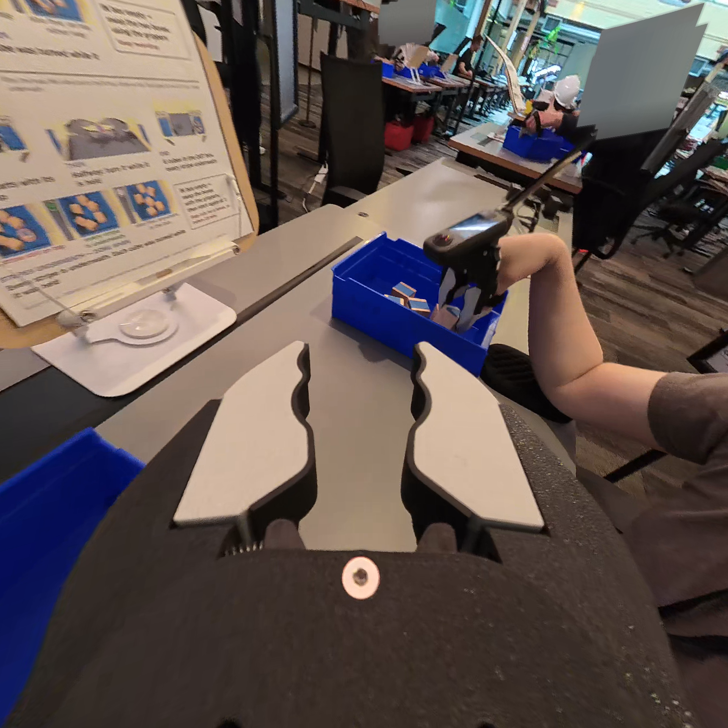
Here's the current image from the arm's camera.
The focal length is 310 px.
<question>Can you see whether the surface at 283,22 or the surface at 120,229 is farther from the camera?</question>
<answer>The surface at 283,22.</answer>
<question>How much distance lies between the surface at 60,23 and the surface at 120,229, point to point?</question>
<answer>Approximately 15 cm.</answer>
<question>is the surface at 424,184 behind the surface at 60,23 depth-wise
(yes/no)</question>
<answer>Yes.</answer>
